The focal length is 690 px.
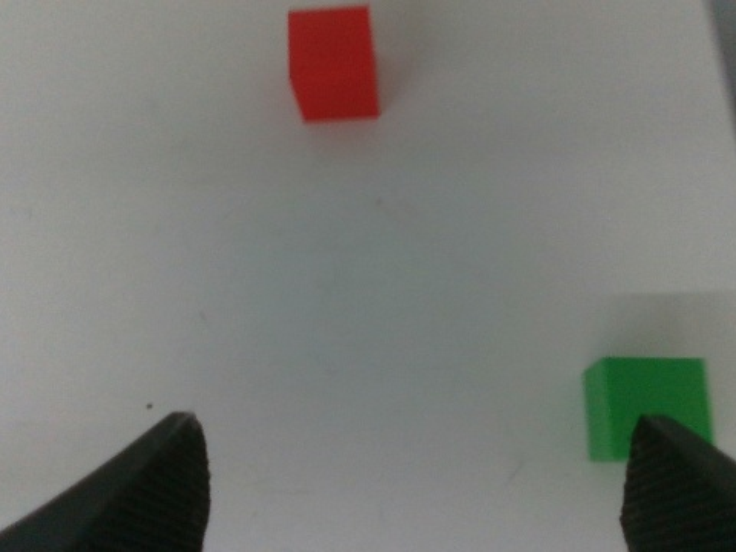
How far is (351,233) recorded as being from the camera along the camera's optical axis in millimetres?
433

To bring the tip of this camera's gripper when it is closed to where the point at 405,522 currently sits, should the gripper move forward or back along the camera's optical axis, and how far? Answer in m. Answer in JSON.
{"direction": "forward", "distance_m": 0.256}

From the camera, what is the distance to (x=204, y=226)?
442mm

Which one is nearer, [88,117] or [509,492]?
[509,492]

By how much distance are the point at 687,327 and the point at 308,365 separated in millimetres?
219

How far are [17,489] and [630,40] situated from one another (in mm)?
472

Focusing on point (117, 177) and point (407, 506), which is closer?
point (407, 506)

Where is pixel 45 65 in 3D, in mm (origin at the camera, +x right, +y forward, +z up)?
(-229, 496, 150)

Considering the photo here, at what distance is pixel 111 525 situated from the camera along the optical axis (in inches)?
3.17

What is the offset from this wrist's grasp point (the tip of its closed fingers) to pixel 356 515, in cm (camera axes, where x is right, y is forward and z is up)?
(-1.4, 25.9, -9.8)

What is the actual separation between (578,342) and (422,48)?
22.5 cm

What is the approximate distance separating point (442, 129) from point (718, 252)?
0.183m

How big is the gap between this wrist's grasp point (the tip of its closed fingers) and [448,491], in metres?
0.275

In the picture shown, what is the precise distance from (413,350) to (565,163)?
154 mm

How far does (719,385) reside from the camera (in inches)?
15.12

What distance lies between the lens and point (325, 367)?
1.331 ft

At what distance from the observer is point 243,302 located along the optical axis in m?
0.423

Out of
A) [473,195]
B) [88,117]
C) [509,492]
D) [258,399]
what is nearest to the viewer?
[509,492]

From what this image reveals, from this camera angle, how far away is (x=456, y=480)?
1.244 ft

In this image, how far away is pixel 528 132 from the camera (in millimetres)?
447

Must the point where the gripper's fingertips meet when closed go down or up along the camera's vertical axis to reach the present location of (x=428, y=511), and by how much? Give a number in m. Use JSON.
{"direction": "down", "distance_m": 0.095}

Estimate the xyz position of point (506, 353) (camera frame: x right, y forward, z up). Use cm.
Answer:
(8.0, 40.0, -4.5)

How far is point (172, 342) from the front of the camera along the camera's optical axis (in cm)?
41.8

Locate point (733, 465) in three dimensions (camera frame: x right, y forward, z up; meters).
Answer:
(0.052, 0.098, -0.027)

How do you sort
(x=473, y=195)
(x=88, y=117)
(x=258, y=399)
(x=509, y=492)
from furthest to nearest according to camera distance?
(x=88, y=117)
(x=473, y=195)
(x=258, y=399)
(x=509, y=492)

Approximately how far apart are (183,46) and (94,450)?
0.279 metres
